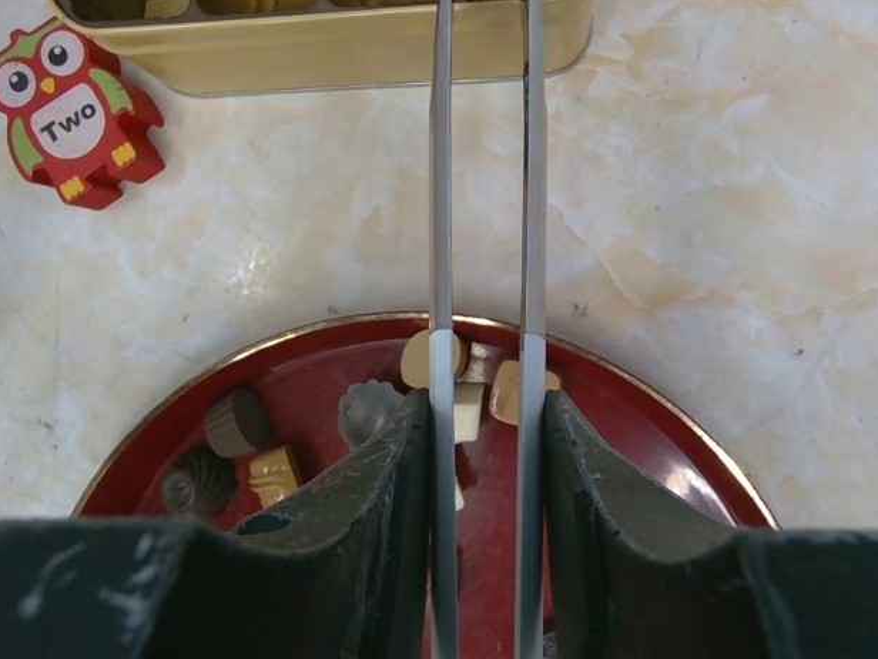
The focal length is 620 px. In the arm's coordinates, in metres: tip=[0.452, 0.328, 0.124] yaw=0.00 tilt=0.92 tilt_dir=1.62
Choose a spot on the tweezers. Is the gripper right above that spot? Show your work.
Tweezers: at (443, 586)
Spot straight below the gripper: (512, 386)
Error right in the image ≈ -0.007 m
Error up in the image ≈ -0.032 m
Image right, in the arm's axes = (cos(yaw), sin(yaw)) = (cos(0.00), sin(0.00)) = (1.000, 0.000)
Image up, in the arm's axes = (-sin(yaw), cos(yaw)) = (0.000, 1.000)
Move = error right × image right + error up × image up = -0.007 × (1.000, 0.000) + (-0.032) × (0.000, 1.000) = (-0.007, -0.032) m
Target = tip + move = (0.452, 0.328) + (-0.007, -0.032) = (0.445, 0.296) m
Distance to move = √((-0.007)² + (-0.032)²) = 0.033 m
Lined up (within 0.02 m)? 0.033 ≥ 0.02, so no
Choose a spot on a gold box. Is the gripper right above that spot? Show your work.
Gold box: at (329, 46)
Spot straight below the gripper: (512, 386)
Error right in the image ≈ -0.062 m
Error up in the image ≈ 0.119 m
Image right, in the arm's axes = (cos(yaw), sin(yaw)) = (cos(0.00), sin(0.00)) = (1.000, 0.000)
Image up, in the arm's axes = (-sin(yaw), cos(yaw)) = (0.000, 1.000)
Move = error right × image right + error up × image up = -0.062 × (1.000, 0.000) + 0.119 × (0.000, 1.000) = (-0.062, 0.119) m
Target = tip + move = (0.452, 0.328) + (-0.062, 0.119) = (0.390, 0.447) m
Distance to move = √((-0.062)² + 0.119²) = 0.134 m
Lined up (within 0.02 m)? 0.134 ≥ 0.02, so no
